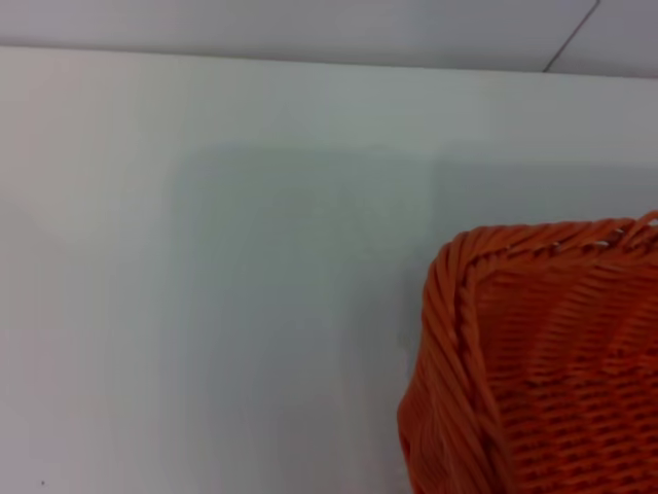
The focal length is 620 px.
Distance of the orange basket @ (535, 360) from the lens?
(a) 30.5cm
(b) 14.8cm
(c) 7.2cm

(a) 30.5cm

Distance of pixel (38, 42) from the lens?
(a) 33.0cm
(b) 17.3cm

(a) 33.0cm

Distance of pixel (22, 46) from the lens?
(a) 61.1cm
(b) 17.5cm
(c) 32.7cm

(c) 32.7cm

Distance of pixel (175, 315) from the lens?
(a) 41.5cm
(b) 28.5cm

(b) 28.5cm

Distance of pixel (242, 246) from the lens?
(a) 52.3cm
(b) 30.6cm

(b) 30.6cm

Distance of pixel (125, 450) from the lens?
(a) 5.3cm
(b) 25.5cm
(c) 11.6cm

(b) 25.5cm

